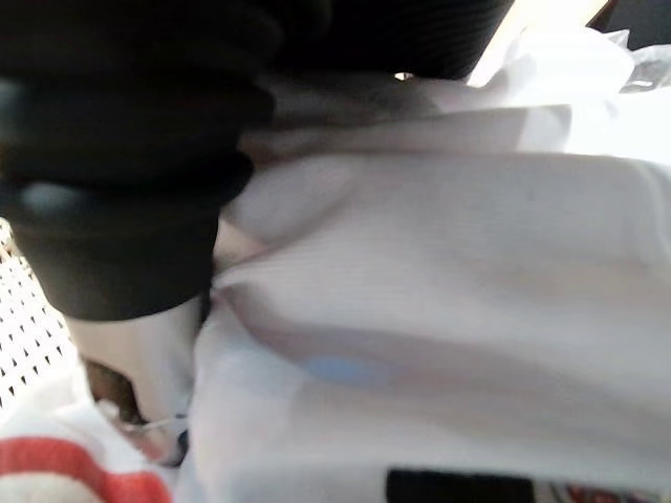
Work out how far the spot at pixel (438, 417) is from the camera's viewpoint. Answer in centimetres.
Answer: 7.7 cm
What's the depth of the spot at pixel (77, 254) in this frame in centimetres?
Answer: 7.0 cm
Looking at this photo, what's the depth of the spot at pixel (81, 169) in centimetres?
Answer: 8.3 cm
The spot at pixel (117, 222) to the spot at pixel (116, 248), how far in centimetres?
Answer: 1.1 cm
How far from the camera would you say the spot at pixel (50, 177) is in centimetres?
Answer: 8.5 cm
How far away does the spot at pixel (117, 222) sit from the point where this was shot in centimetres?
Answer: 7.9 cm
